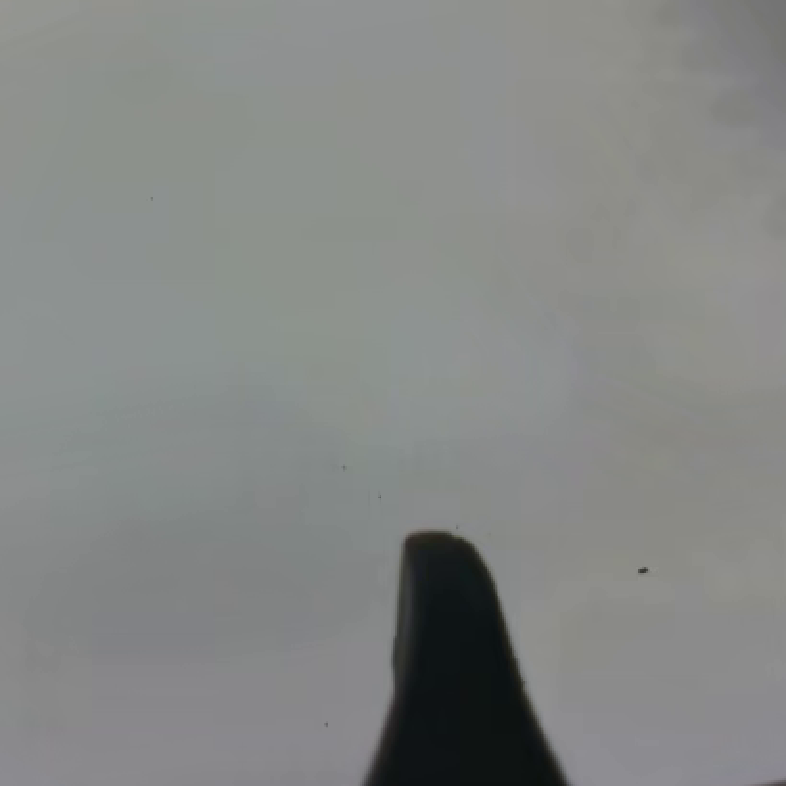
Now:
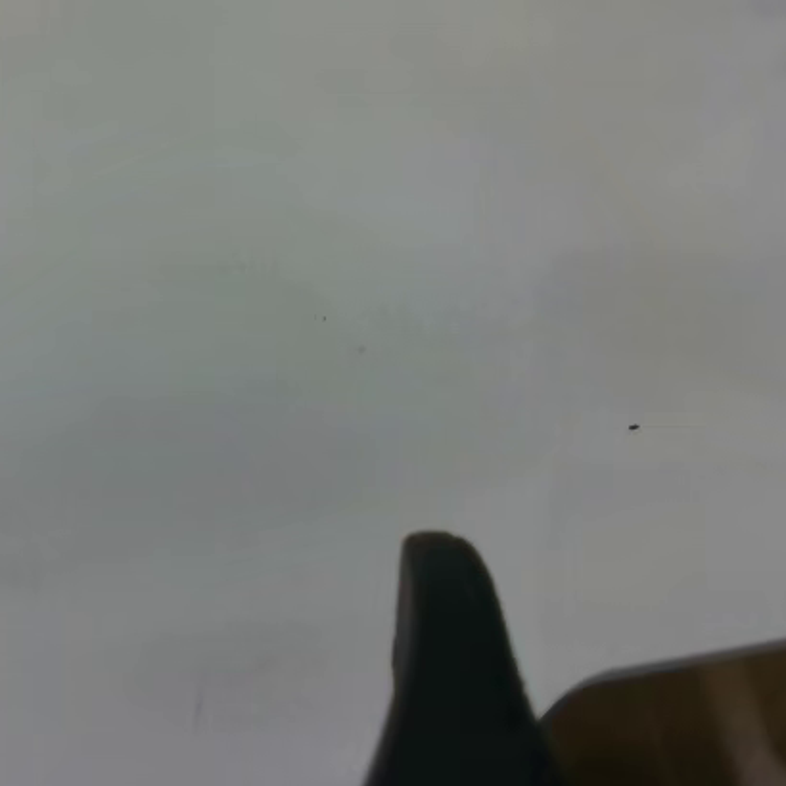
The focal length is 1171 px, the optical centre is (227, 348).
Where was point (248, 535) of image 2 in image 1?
[275, 680]
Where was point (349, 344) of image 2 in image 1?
[368, 492]
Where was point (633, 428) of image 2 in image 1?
[642, 571]
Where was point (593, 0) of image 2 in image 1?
[585, 168]
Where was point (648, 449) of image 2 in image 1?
[658, 592]
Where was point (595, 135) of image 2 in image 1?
[592, 292]
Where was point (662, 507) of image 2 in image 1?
[673, 648]
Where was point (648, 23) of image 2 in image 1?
[638, 188]
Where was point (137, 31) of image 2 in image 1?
[164, 203]
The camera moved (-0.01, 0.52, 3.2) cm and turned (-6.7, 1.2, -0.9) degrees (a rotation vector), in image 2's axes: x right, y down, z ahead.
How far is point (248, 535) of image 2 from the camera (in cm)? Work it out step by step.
Match in image 1: (275, 680)
Lens distortion: small
With the camera's turn undone = (275, 680) rotated by (6.7, -1.2, 0.9) degrees = (245, 537)
Parallax in x = 245 - 248 = -3 px, too small to triangulate
Depth ≈ 44.1 cm
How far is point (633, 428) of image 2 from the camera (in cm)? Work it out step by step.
Match in image 1: (642, 571)
Lens distortion: small
With the camera's turn undone = (642, 571) rotated by (6.7, -1.2, 0.9) degrees = (606, 437)
Parallax in x = 606 - 633 = -27 px
Pixels from centre = 606 - 227 = 379 px
Depth = (focal length * move right - pixels from centre * move ahead) / parallax = (1171 * (-0.01) - 379 * 3.2) / (-27) = (-11.71 - 1212.8) / (-27) = -1224.51 / (-27) = 45.4 cm
